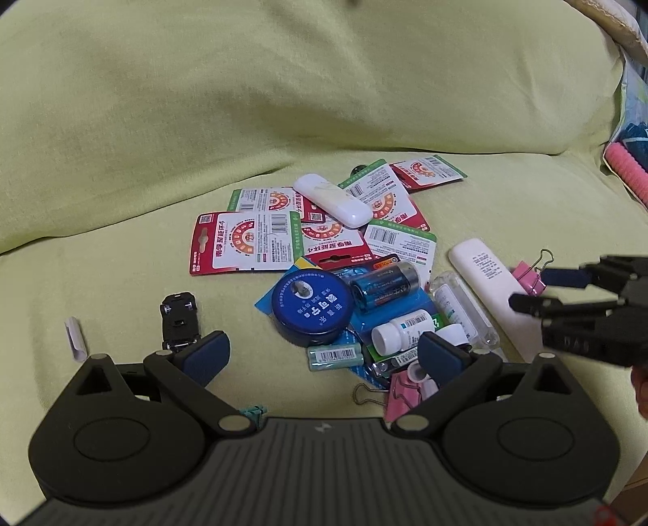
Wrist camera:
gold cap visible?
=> no
Give a pixel on the round blue tin, and its distance along the optical axis in cm.
=> (311, 308), 24 cm
how far is it pixel (141, 309) to the white pill bottle at (403, 330)
Round it.
=> 24 cm
At which pixel can you see a small black toy car, and how far away, in cm?
=> (180, 320), 23 cm
Locate a white cap with one point.
=> (76, 338)
